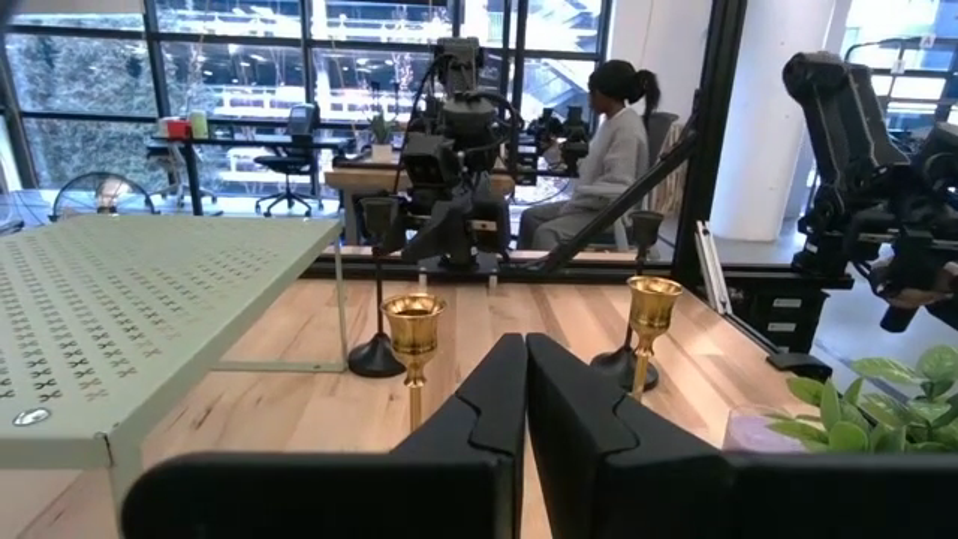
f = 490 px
State the lateral offset of the gold candle stick holder at x=410, y=309 with respect to the gripper tips. (in centimetres)
4.7 to the left
how far till the fingertips are even with the gold candle stick holder at x=410, y=309
(in centimetres) Digits only.
13.0
